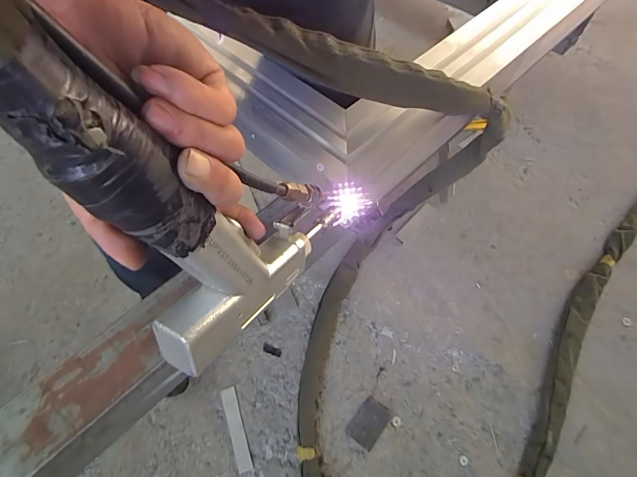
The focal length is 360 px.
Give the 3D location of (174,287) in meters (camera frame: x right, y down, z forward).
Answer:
(-0.170, 0.058, 0.430)

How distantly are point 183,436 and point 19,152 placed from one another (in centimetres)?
113.5

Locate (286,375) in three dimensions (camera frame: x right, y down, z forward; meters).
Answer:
(-0.069, 0.303, 0.796)

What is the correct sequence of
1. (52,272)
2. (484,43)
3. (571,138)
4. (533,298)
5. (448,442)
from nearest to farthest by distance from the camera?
(484,43) < (448,442) < (533,298) < (52,272) < (571,138)

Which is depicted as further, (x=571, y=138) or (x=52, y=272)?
(x=571, y=138)

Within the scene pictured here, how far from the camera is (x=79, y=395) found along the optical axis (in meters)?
0.369

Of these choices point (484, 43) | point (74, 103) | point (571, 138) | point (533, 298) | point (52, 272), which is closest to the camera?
point (74, 103)

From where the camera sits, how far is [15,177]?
1.150m

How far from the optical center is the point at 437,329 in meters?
0.827

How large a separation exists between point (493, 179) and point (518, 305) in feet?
1.233

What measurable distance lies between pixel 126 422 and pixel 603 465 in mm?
866

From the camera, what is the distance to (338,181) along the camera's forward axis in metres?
0.409

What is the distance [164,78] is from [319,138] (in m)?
0.298

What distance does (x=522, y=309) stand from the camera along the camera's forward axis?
849mm

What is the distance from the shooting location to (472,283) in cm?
88.0

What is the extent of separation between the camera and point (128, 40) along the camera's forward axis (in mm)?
167

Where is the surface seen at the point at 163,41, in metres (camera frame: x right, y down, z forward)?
(-0.074, -0.094, 0.173)

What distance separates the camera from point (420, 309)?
0.849 m

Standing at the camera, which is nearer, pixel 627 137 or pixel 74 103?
pixel 74 103

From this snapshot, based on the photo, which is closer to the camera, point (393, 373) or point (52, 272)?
point (393, 373)

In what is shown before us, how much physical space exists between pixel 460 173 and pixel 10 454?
0.819 m

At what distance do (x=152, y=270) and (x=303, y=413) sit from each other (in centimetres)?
41.1

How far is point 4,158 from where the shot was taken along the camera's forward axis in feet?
3.975
